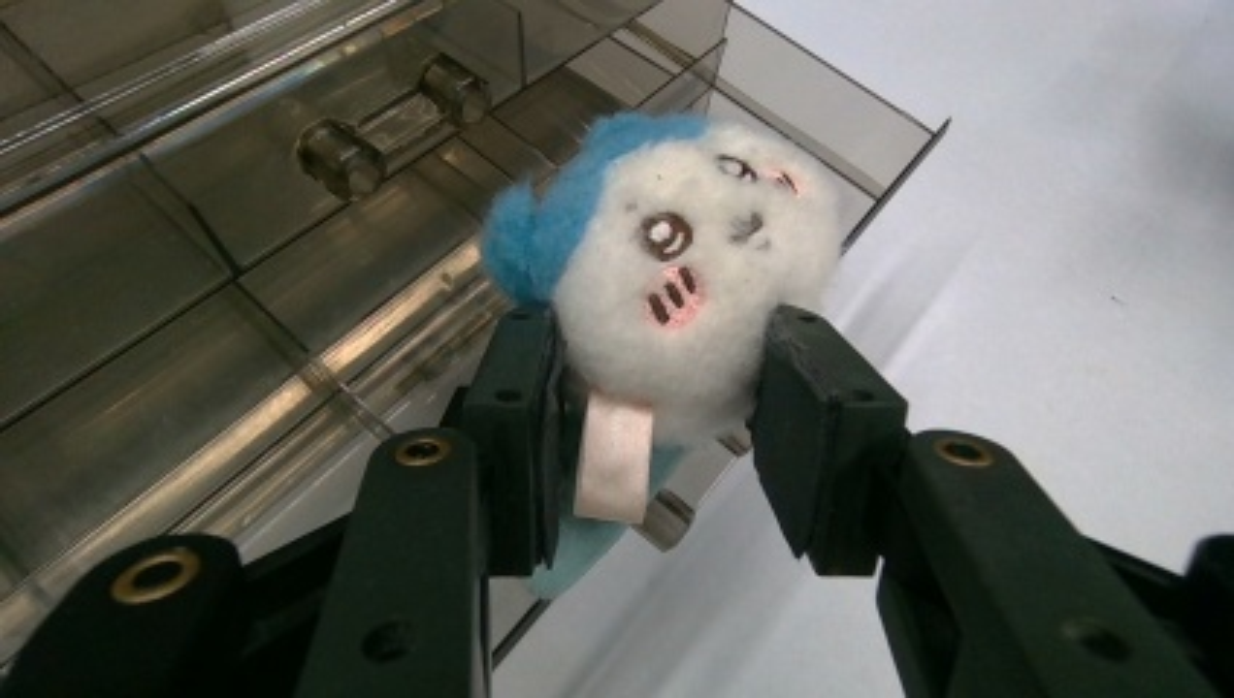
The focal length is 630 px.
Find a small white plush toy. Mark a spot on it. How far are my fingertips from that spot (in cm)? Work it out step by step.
Where the fingertips would meet: pixel (673, 360), depth ~ 11.2 cm
Small white plush toy: pixel (673, 237), depth ~ 8.3 cm
Forward = object depth - fingertip depth = 8.3 - 11.2 = -2.9 cm
Right of the fingertips ~ -0.2 cm
Down from the fingertips ~ -1.7 cm
Distance = sqrt(forward**2 + right**2 + down**2) = sqrt((-2.9)**2 + (-0.2)**2 + (-1.7)**2) = 3.4 cm
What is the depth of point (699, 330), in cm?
8.2
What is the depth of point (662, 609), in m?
0.16
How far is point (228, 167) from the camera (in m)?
0.10
